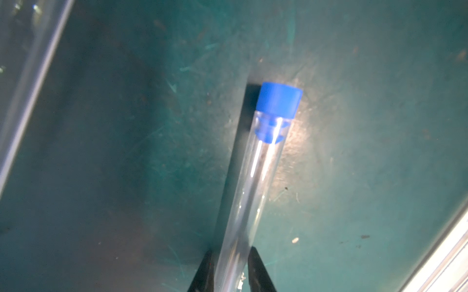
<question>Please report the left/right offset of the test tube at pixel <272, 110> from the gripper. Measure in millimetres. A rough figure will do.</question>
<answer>Right 16 millimeters.</answer>
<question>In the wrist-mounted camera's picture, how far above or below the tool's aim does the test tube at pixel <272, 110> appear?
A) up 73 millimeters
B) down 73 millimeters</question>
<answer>A</answer>
